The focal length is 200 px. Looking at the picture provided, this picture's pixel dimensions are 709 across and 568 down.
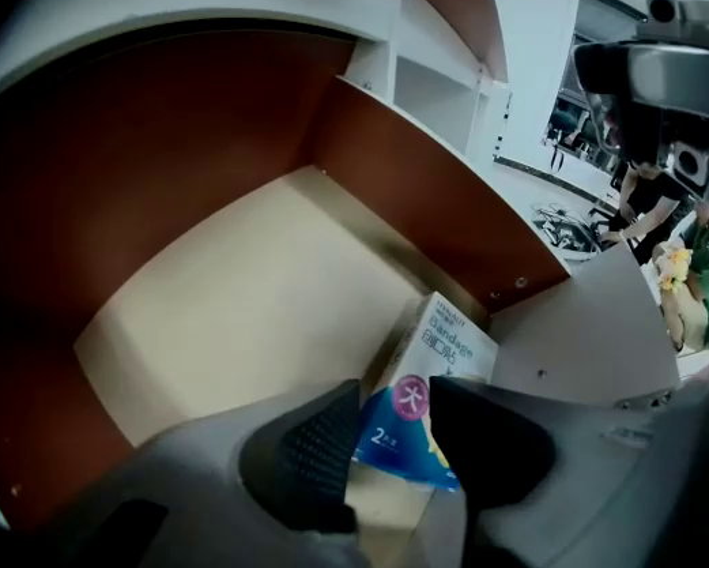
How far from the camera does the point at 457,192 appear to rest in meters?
0.15

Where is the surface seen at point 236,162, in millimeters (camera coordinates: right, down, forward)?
(-97, -94, 143)

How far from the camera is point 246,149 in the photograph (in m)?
0.14

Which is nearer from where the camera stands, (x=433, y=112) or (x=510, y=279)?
(x=510, y=279)

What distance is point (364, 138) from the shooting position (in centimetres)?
16.4

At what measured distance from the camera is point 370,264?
186 mm

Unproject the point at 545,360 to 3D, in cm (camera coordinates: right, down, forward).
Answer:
(13.8, 5.8, 10.9)

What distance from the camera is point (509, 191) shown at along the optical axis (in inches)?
53.01

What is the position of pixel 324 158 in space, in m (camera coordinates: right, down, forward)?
(-0.036, -0.134, 0.205)

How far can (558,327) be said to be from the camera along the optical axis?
4.44 inches

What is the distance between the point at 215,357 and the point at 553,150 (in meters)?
3.02

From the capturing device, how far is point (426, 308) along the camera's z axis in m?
0.16

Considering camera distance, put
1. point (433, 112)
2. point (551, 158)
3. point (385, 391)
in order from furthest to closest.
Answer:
1. point (551, 158)
2. point (433, 112)
3. point (385, 391)

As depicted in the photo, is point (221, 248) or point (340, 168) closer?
point (221, 248)

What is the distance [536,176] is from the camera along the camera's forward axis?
168.2 centimetres

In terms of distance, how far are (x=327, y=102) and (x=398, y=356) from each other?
229 mm

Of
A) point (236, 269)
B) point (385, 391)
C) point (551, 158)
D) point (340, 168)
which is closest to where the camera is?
point (385, 391)

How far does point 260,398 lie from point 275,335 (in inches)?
1.64

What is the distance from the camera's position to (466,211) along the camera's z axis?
0.15 m

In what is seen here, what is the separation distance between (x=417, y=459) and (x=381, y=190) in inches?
8.82

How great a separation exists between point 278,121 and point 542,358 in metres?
0.28

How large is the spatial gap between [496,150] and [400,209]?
57.61 inches

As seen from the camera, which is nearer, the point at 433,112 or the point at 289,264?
the point at 289,264
